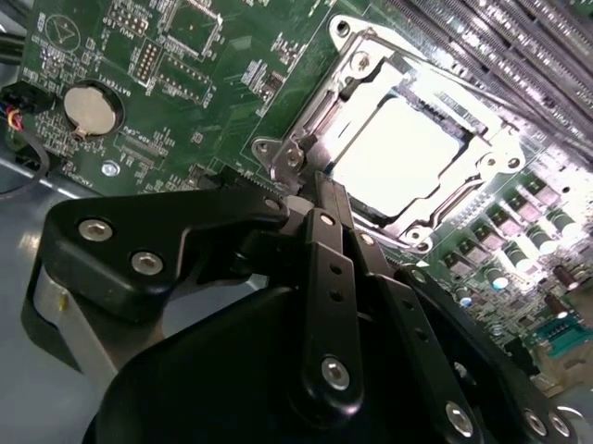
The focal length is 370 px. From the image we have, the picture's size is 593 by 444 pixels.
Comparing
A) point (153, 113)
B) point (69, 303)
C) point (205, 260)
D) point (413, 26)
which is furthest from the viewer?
point (153, 113)

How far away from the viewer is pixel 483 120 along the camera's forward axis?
0.15m

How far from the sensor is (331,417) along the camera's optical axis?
0.06 metres

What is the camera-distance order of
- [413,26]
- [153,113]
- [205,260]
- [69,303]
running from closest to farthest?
[69,303] → [205,260] → [413,26] → [153,113]

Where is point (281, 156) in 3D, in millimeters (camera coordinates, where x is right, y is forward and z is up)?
(-6, 157, 27)

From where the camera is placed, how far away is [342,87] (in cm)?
13.9

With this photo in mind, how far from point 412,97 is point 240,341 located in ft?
0.37

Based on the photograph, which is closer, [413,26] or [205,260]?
[205,260]

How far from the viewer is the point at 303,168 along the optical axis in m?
0.16

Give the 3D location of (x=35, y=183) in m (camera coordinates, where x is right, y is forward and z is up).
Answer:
(-0.106, 0.148, 0.015)

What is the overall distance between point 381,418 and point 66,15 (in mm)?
163

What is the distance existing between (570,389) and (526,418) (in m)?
0.17

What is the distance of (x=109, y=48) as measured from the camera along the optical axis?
0.454ft

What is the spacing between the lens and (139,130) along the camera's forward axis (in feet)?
0.51

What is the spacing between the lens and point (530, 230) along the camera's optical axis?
0.18m

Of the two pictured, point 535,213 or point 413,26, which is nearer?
point 413,26

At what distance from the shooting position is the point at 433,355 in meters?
0.08

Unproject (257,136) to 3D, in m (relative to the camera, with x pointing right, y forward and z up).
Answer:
(-0.016, 0.156, 0.035)

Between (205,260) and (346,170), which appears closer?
(205,260)

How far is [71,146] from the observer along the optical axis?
161mm

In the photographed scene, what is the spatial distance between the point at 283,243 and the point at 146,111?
0.287 ft

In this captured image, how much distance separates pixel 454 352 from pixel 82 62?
0.17 m

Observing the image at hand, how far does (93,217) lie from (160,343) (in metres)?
0.03
